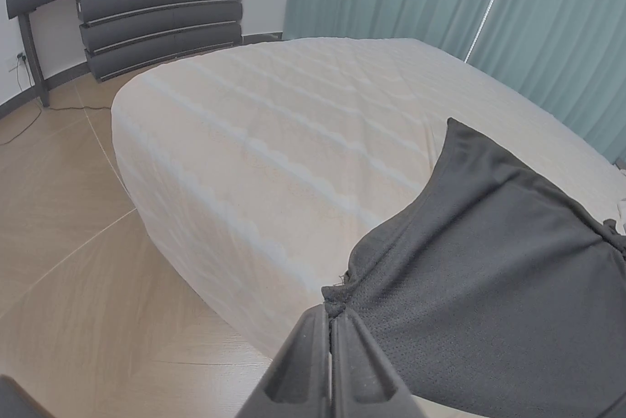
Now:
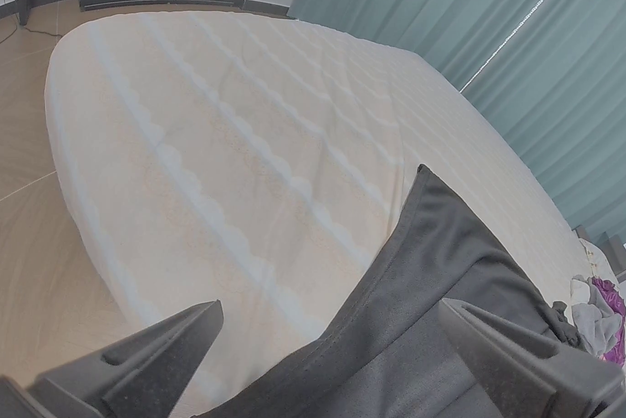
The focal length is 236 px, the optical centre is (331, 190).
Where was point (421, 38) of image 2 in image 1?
[415, 23]
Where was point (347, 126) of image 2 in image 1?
[375, 105]
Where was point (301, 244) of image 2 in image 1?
[370, 182]
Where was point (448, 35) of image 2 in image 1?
[437, 13]
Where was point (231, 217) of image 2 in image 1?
[315, 172]
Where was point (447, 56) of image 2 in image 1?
[444, 33]
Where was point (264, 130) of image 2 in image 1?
[316, 118]
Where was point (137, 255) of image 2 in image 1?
[254, 209]
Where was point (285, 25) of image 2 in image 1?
[296, 44]
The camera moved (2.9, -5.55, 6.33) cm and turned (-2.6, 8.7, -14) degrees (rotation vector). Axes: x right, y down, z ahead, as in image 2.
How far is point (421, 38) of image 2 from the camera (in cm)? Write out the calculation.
In image 1: (415, 23)
Lens distortion: too large to triangulate
Depth by eye ≈ 135.0 cm
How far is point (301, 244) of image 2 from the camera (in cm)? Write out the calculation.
In image 1: (370, 182)
Lens distortion: small
Corrected for the turn = (370, 182) rotated by (2.6, -8.7, 14) degrees = (336, 177)
Shift in y = 177 − 244 = -67 px
Pixels from centre = 177 − 190 = -13 px
Depth = (focal length × move down − pixels from centre × move ahead) / shift = (236 × (-5.55) − (-13) × 6.33) / (-67) = (-1309.8 − (-82.29)) / (-67) = -1227.51 / (-67) = 18.3 cm
